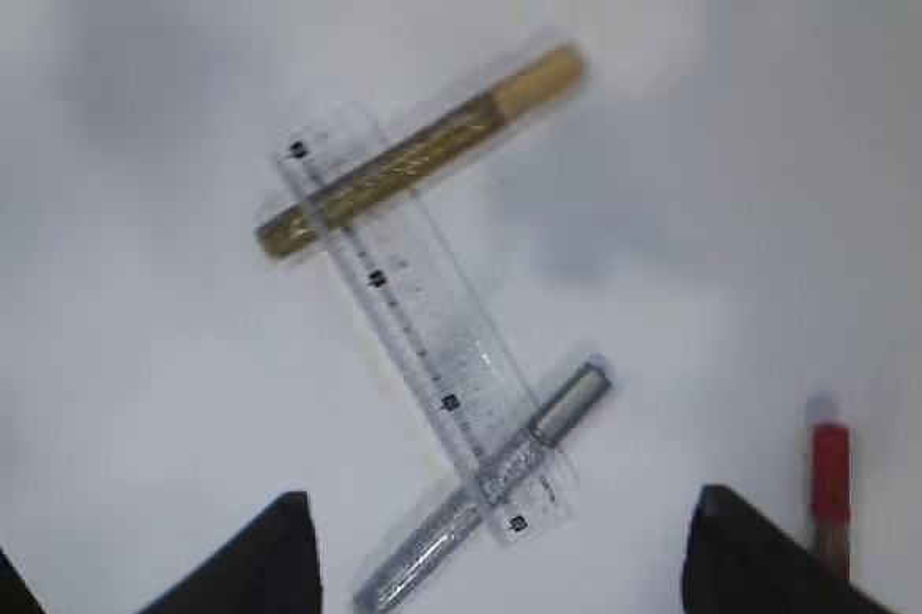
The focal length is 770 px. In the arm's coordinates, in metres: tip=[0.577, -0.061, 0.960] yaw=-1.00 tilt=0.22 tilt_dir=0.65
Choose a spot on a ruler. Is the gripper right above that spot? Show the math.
Ruler: pixel (429, 321)
Spot straight below the gripper: (499, 323)
Gap right in the picture ≈ -0.026 m
Gap up in the picture ≈ 0.001 m
Picture right, in the arm's axes = (cos(yaw), sin(yaw)) = (cos(-1.00), sin(-1.00)) = (0.540, -0.841)
Picture up, in the arm's axes = (-sin(yaw), cos(yaw)) = (0.841, 0.540)
Move = gap right · picture right + gap up · picture up = -0.026 · (0.540, -0.841) + 0.001 · (0.841, 0.540) = (-0.013, 0.022) m
New position = tip + move = (0.577, -0.061) + (-0.013, 0.022) = (0.564, -0.039) m
Length of the move = √((-0.013)² + 0.022²) = 0.026 m
Lined up (within 0.02 m)? 0.026 ≥ 0.02, so no
